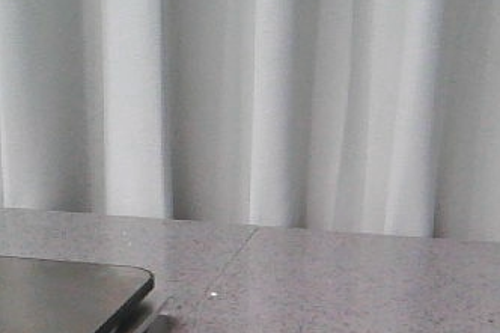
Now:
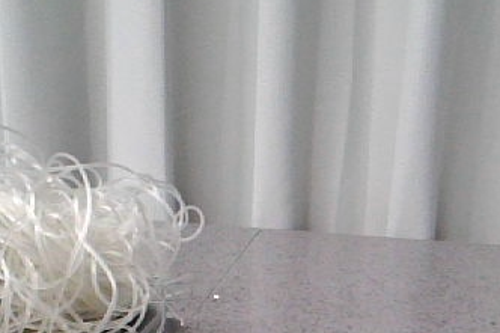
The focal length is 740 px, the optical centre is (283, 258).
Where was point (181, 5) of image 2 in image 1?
[178, 2]
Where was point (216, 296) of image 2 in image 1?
[213, 293]
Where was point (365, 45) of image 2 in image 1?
[362, 43]
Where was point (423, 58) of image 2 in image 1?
[421, 55]
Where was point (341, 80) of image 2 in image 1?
[338, 78]
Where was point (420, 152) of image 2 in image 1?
[418, 150]
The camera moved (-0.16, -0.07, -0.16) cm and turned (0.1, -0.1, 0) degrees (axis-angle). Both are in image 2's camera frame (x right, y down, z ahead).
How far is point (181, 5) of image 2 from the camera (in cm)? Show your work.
Match in image 1: (178, 2)
Lens distortion: small
Corrected for the turn = (178, 2) rotated by (-0.1, 0.1, 0) degrees = (179, 4)
Shift in x = 179 − 181 = -2 px, too small to triangulate
Depth ≈ 70.4 cm
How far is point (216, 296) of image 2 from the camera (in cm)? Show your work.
Match in image 1: (213, 293)
Lens distortion: small
Corrected for the turn = (213, 293) rotated by (-0.1, 0.1, 0) degrees = (214, 294)
Shift in x = 214 − 216 = -2 px, too small to triangulate
Depth ≈ 53.9 cm
